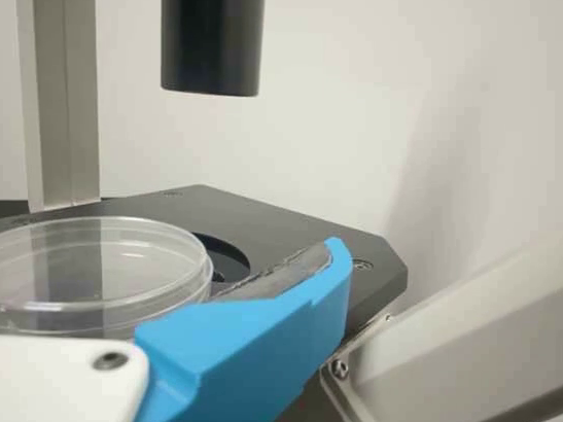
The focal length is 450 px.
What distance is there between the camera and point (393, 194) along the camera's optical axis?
21.75 inches

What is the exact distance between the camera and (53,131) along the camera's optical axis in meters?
0.297

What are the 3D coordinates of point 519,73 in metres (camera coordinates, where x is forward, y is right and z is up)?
(0.452, 0.238, 0.138)

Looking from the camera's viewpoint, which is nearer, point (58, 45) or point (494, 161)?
point (58, 45)

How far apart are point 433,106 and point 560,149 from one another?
0.132 meters

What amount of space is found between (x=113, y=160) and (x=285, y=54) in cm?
35.7

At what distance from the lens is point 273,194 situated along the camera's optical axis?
64.5 centimetres

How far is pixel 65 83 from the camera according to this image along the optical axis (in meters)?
0.296

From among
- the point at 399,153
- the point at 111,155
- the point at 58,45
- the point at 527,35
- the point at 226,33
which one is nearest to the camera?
the point at 226,33

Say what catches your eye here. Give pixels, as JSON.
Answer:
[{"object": "stage", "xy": [286, 230]}, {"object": "dish", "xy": [78, 272]}]

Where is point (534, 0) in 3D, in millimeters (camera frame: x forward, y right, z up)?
(428, 241, 201)

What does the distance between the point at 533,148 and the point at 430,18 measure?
17.7cm

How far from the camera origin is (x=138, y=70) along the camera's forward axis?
69.5 centimetres

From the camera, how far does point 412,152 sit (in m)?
0.529

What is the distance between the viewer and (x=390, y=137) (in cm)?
54.0

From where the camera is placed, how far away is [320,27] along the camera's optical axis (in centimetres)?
55.4

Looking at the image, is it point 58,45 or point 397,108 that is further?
point 397,108

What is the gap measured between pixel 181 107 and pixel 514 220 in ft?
1.628
